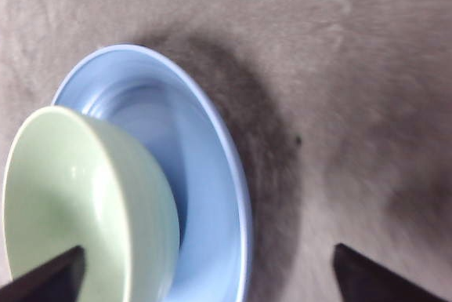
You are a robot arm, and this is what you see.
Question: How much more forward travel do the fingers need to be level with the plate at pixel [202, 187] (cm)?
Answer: 7.8 cm

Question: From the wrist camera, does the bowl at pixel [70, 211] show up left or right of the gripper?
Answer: Left

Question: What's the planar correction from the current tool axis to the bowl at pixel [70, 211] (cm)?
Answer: Left: 10.0 cm, then down: 4.7 cm

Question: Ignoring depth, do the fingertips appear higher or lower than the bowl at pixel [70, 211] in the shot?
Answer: Lower

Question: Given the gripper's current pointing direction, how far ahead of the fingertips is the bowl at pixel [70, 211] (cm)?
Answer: 12.2 cm

